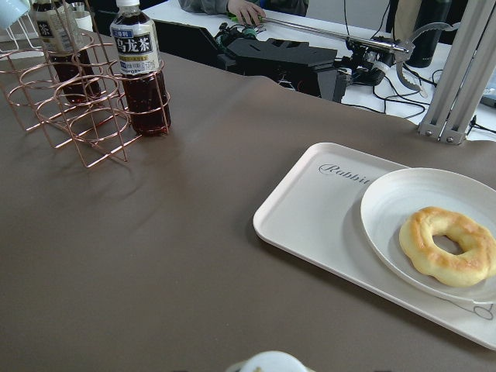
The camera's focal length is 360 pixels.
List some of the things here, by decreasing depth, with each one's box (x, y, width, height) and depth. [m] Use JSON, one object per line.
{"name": "dark beverage bottle", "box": [407, 0, 45, 67], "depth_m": 0.921}
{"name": "dark beverage bottle", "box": [33, 0, 68, 103], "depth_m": 0.578}
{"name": "dark beverage bottle", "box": [110, 0, 60, 136], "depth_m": 0.496}
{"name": "white plate", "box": [360, 168, 136, 136], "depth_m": 0.484}
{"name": "white rectangular tray", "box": [253, 143, 243, 207], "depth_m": 0.470}
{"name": "ring-shaped bread", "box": [399, 206, 97, 81], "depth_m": 0.374}

